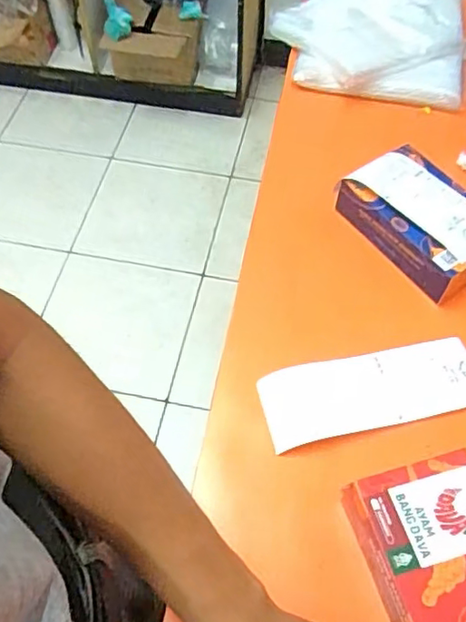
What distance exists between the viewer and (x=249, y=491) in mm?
543

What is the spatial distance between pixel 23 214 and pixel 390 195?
1287mm

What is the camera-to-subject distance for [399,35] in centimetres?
85.8

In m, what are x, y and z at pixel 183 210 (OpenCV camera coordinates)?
(-0.143, -0.289, 1.679)

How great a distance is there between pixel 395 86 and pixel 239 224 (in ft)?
2.661

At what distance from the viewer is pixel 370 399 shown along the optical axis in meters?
0.586

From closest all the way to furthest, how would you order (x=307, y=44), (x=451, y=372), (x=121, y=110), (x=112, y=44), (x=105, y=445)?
(x=105, y=445) → (x=451, y=372) → (x=307, y=44) → (x=112, y=44) → (x=121, y=110)

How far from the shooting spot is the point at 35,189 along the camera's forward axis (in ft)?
5.672

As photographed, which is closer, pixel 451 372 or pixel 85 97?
pixel 451 372

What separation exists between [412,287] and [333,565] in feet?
1.028

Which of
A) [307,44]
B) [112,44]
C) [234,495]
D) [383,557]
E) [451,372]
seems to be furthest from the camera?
[112,44]

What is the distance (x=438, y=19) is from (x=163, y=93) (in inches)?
45.03

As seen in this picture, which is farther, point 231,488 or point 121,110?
point 121,110

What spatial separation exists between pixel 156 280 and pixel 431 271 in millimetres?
1087

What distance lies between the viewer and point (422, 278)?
64.9cm

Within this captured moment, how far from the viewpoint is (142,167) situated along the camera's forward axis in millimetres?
1797

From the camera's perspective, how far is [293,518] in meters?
0.527

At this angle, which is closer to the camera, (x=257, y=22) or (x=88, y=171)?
(x=88, y=171)

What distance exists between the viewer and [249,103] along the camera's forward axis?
73.45 inches

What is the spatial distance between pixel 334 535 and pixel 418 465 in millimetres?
98

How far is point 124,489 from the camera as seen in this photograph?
341 mm

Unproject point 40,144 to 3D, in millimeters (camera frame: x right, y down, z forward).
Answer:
(-613, -527, 1857)

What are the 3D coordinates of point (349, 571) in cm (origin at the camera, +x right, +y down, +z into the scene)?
(10.2, 22.8, 50.3)
